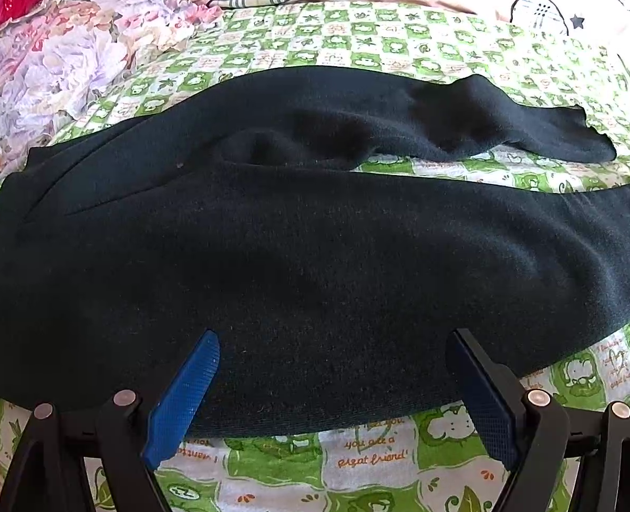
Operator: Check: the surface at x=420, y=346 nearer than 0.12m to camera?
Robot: No.
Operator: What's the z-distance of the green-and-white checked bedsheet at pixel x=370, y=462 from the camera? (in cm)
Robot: 12.1
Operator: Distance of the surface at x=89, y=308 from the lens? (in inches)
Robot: 6.4
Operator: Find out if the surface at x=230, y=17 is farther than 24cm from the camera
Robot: Yes.
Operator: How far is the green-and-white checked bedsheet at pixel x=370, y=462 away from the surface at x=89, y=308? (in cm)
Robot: 17.7
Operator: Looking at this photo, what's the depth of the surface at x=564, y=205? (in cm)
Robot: 20.9
